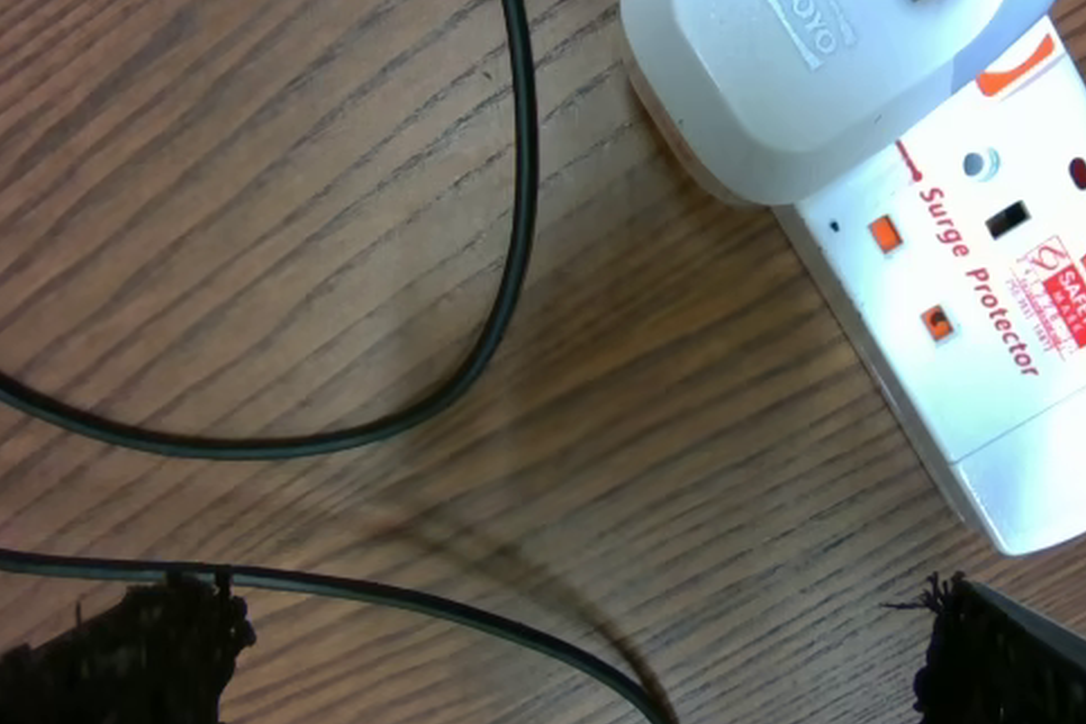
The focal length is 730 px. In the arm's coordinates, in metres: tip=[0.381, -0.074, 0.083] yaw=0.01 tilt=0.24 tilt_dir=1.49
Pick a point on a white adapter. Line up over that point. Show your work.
White adapter: at (860, 86)
Spot straight below the gripper: (581, 419)
Gap right in the image ≈ 0.043 m
Gap up in the image ≈ 0.071 m
Image right, in the arm's axes = (cos(yaw), sin(yaw)) = (cos(0.01), sin(0.01)) = (1.000, 0.010)
Image up, in the arm's axes = (-sin(yaw), cos(yaw)) = (-0.010, 1.000)
Move = gap right × image right + gap up × image up = 0.043 × (1.000, 0.010) + 0.071 × (-0.010, 1.000) = (0.042, 0.071) m
Goal = tip + move = (0.381, -0.074) + (0.042, 0.071) = (0.423, -0.003) m
Distance to move = √(0.042² + 0.071²) = 0.082 m
Already lined up (within 0.02 m)? 0.082 ≥ 0.02, so no
